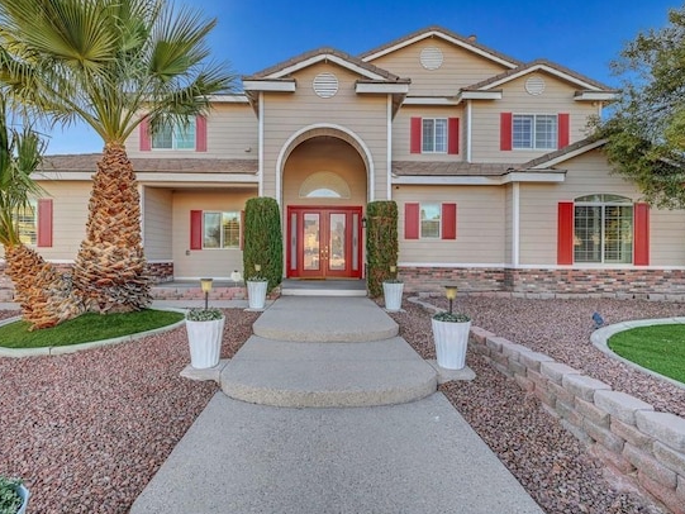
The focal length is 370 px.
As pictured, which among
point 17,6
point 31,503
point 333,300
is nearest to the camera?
point 31,503

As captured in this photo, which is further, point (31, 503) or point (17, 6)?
point (17, 6)

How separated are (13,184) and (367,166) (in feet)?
26.6

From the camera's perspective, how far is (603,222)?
11751mm

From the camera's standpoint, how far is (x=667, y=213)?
11682mm

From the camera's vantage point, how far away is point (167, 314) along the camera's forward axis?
763cm

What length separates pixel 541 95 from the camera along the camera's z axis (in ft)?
45.9

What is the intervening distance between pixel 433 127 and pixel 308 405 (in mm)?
12815

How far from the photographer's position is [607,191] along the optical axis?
38.0 ft

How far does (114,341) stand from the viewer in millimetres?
6065

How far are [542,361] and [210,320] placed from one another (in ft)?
13.6

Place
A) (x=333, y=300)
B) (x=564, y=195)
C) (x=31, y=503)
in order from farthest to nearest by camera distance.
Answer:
1. (x=564, y=195)
2. (x=333, y=300)
3. (x=31, y=503)

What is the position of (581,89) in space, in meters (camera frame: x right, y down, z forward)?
(8.68, -6.11, 13.96)

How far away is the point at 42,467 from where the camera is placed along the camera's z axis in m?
2.95

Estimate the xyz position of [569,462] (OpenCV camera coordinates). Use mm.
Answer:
(1929, 1758, 3280)

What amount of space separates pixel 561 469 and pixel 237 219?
40.0 feet

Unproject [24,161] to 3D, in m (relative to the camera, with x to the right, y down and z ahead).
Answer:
(-5.37, -1.61, 6.02)

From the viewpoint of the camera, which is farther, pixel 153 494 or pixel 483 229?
pixel 483 229

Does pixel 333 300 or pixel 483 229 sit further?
pixel 483 229

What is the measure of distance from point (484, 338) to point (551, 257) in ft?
23.9

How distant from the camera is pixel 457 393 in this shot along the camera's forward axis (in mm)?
4511

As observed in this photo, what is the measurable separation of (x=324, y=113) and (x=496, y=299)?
7.30 metres

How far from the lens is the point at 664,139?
371 inches
